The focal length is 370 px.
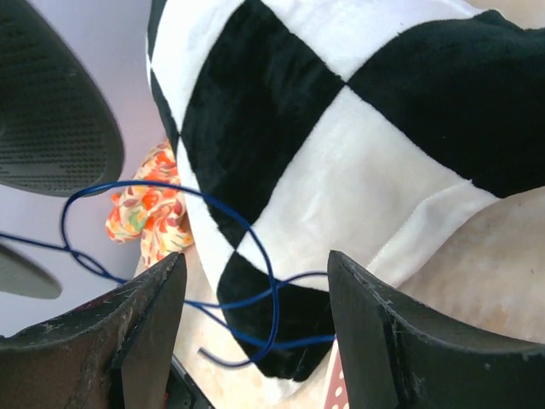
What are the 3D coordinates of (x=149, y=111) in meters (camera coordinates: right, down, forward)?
(-0.274, -0.207, 0.813)

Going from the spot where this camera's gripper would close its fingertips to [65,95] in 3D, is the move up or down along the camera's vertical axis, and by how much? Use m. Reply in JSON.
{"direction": "up", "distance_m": 0.061}

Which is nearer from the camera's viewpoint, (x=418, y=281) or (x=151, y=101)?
(x=418, y=281)

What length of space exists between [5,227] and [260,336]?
603 mm

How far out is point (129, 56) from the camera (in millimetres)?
759

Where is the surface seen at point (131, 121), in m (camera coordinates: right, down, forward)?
(-0.306, -0.180, 0.793)

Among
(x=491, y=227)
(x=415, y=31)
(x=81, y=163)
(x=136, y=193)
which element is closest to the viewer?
(x=81, y=163)

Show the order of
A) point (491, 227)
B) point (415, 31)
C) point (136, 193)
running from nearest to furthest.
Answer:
point (415, 31), point (491, 227), point (136, 193)

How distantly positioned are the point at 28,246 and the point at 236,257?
614mm

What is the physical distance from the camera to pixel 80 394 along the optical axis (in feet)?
0.199

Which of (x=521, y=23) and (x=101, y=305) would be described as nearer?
(x=101, y=305)

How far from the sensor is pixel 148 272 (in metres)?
0.114

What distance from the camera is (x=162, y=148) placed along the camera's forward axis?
68.7 centimetres

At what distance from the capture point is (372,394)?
0.091 meters

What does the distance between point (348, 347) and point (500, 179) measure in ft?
0.568

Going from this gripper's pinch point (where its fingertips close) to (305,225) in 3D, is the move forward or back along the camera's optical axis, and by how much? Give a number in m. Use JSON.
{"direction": "forward", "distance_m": 0.120}

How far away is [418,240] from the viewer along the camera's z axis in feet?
0.897

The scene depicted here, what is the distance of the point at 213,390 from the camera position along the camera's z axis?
530 mm

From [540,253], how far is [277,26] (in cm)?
26.9

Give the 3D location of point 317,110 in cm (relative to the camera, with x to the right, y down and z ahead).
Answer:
(2.9, -6.2, 24.2)

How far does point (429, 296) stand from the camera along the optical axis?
33.9 cm

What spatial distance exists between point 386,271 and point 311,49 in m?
0.178

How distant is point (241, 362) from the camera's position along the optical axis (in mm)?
501

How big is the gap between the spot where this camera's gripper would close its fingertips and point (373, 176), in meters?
0.119

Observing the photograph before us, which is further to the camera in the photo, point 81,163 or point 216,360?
point 216,360

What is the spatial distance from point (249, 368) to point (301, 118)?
1.205 feet

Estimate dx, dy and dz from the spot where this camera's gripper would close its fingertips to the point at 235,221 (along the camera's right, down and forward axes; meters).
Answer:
(-0.024, -0.007, 0.154)
